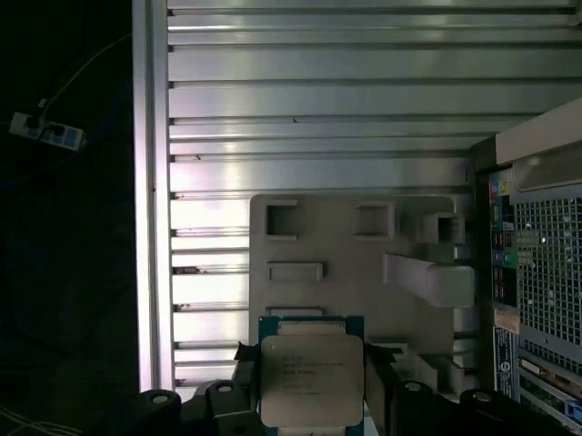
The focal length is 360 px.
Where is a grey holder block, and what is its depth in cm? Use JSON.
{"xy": [446, 285], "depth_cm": 24.2}
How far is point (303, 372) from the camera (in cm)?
15.0
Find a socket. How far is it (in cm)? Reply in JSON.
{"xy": [71, 140], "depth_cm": 116.3}
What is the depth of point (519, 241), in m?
0.328
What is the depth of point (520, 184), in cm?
32.5
